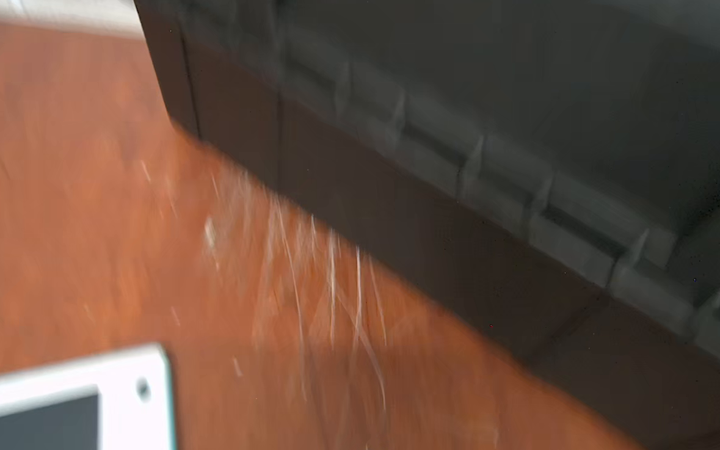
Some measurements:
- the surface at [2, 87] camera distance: 0.288 meters
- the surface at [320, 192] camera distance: 0.232 meters
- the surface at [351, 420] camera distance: 0.187 meters
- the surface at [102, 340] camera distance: 0.191 meters
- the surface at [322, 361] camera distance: 0.202 meters
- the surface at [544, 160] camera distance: 0.144 meters
